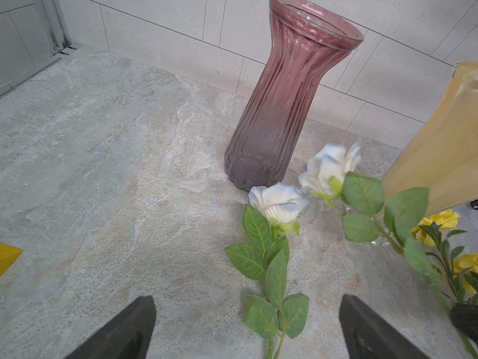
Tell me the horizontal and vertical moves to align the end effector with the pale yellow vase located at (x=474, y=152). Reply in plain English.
It needs 220 mm right and 27 mm up.
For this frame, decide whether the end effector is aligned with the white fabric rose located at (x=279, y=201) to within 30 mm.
no
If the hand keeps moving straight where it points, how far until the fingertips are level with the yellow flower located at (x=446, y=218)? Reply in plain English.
That'd be 222 mm.
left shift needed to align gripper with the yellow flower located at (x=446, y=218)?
no
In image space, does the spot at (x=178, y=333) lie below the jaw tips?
Yes.
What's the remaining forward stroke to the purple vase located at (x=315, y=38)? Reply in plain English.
About 140 mm along the axis.
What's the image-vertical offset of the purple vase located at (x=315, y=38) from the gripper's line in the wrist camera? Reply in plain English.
Estimate: 116 mm up.
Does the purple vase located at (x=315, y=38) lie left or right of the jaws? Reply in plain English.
right
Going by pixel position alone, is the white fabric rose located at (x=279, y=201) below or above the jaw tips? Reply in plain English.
The white fabric rose located at (x=279, y=201) appears above the jaw tips in the photo.
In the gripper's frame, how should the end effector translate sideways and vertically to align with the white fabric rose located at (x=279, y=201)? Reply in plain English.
You'd move 39 mm right and 46 mm down.
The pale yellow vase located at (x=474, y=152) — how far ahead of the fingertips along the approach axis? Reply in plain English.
127 mm more.
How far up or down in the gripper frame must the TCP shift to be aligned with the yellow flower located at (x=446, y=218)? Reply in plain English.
Go 114 mm down.
